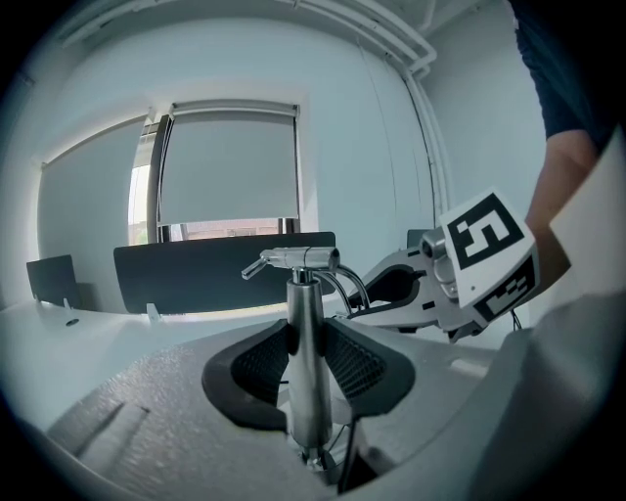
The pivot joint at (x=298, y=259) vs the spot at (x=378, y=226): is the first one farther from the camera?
no
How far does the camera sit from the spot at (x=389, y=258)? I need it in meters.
It's about 0.171 meters away.
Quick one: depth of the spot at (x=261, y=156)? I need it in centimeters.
Somewhere near 68.1 centimeters.
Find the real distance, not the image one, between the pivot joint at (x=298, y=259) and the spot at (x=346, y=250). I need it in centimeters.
Around 61.1 centimeters.
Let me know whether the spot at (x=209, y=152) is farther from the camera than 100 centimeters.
no
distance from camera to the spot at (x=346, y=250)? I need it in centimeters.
Depth: 68.2 centimeters.
